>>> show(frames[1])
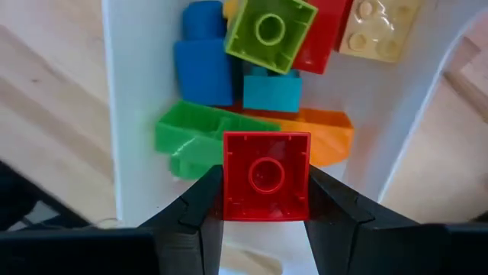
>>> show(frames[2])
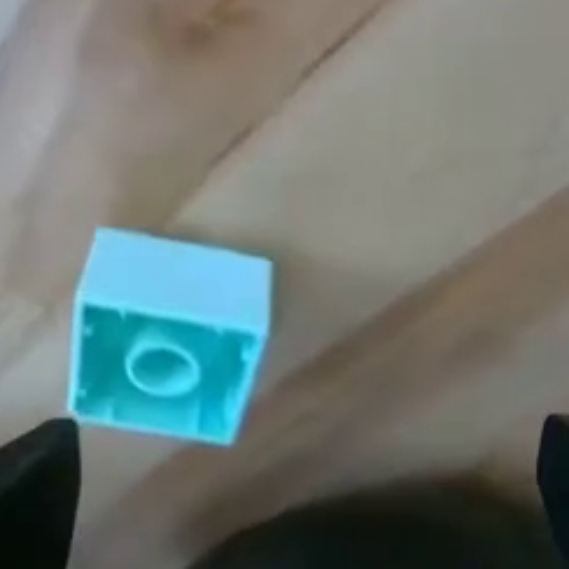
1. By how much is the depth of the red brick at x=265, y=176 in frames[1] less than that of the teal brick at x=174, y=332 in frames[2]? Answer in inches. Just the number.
1.4
